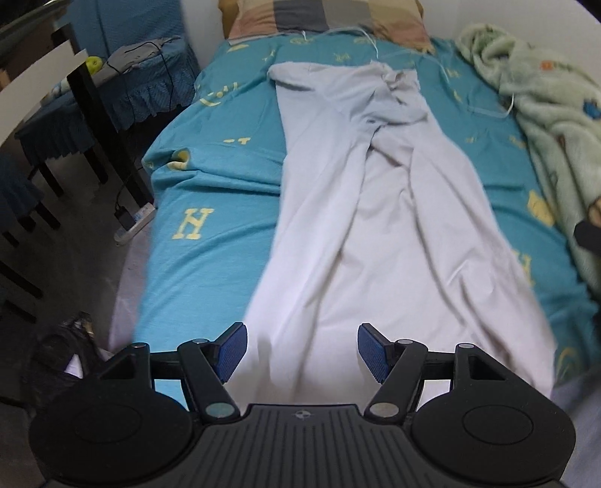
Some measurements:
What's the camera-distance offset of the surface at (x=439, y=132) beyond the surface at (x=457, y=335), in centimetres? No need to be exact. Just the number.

14

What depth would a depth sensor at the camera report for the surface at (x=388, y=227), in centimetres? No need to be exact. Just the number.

28

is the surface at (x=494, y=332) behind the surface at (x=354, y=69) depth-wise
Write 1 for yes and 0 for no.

0

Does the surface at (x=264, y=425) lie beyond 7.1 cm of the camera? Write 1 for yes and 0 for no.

0

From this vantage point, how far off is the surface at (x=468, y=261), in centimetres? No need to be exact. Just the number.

25

